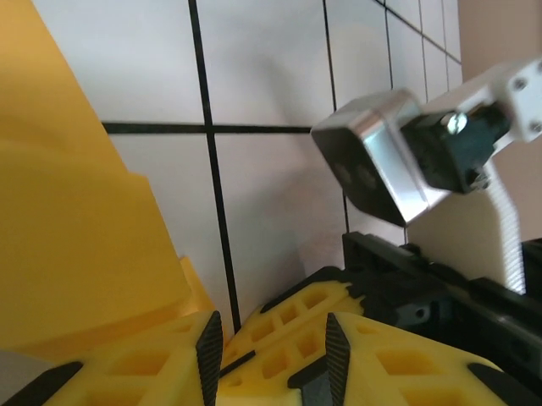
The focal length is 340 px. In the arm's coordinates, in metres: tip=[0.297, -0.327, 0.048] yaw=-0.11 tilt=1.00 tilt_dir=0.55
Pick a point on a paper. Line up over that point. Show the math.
Paper: at (68, 212)
Spot straight below the gripper: (193, 308)
Gap right in the image ≈ -0.042 m
Gap up in the image ≈ 0.032 m
Image right, in the arm's axes = (cos(yaw), sin(yaw)) = (cos(-0.11), sin(-0.11)) = (0.994, -0.110)
Image up, in the arm's axes = (-sin(yaw), cos(yaw)) = (0.110, 0.994)
Move = gap right * image right + gap up * image up = -0.042 * (0.994, -0.110) + 0.032 * (0.110, 0.994) = (-0.038, 0.036) m
Target = tip + move = (0.297, -0.327) + (-0.038, 0.036) = (0.259, -0.291) m
Distance to move = sqrt((-0.038)^2 + 0.036^2) = 0.052 m
Already lined up (within 0.02 m)? 0.052 >= 0.02, so no
